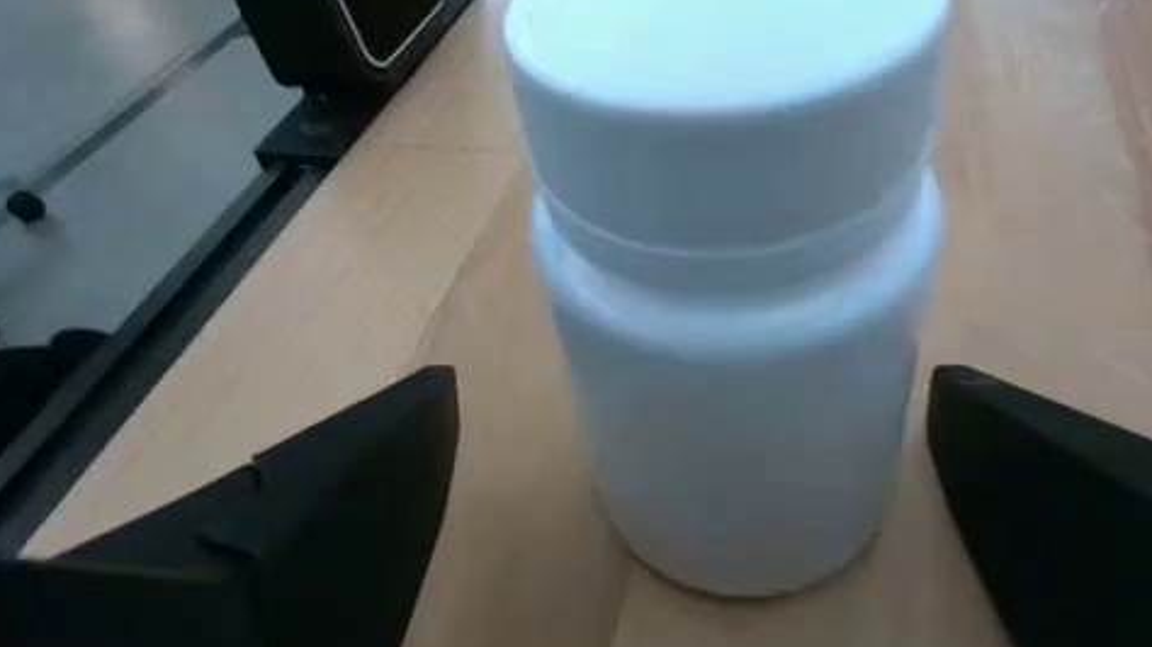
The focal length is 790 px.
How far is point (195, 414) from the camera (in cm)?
13.2
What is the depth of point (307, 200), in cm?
17.2
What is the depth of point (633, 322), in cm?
6.8
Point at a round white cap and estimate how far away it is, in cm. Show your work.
Location: (725, 30)
Edge pixels: (522, 111), (939, 42)
Apparent size = √((939 − 522)² + (111 − 42)²) = 423 px
Actual size ≈ 3.2 cm
Depth = focal length × actual size / apparent size = 790 × 3.2 / 423 = 6.0 cm
